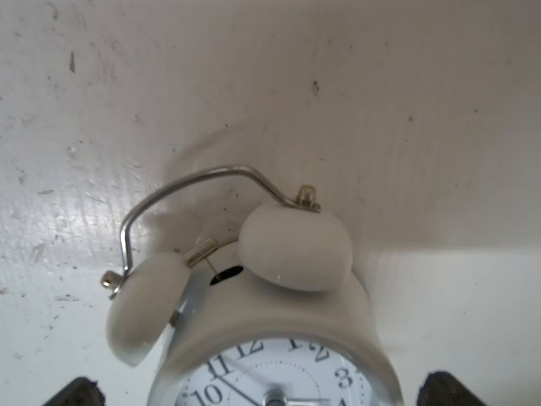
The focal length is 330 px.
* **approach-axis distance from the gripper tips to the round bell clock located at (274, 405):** 0.9 cm
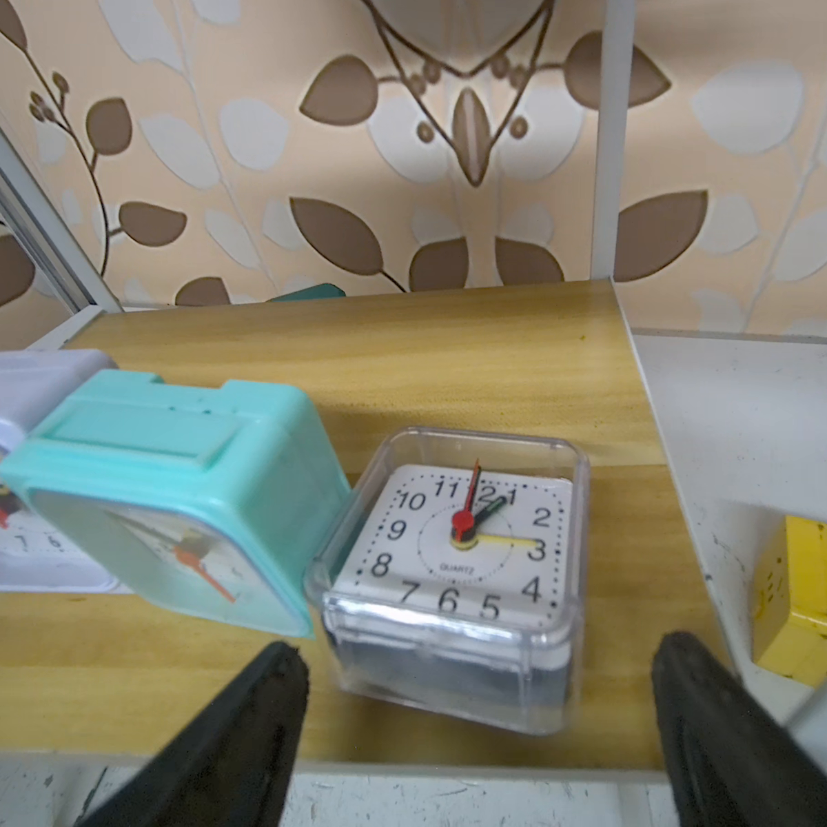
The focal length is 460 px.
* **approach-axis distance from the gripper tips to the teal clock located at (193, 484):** 0.8 cm
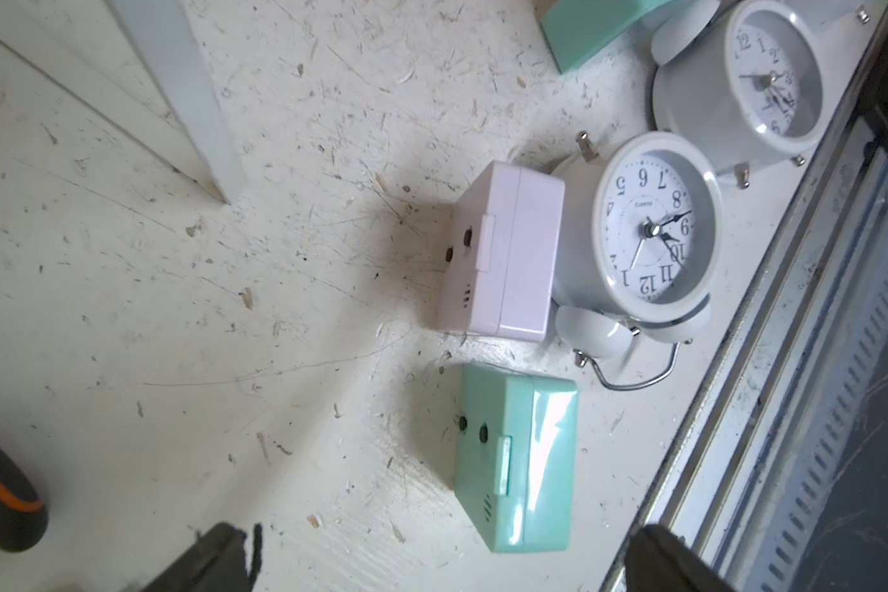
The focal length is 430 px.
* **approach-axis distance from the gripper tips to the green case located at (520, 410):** 6.0 cm
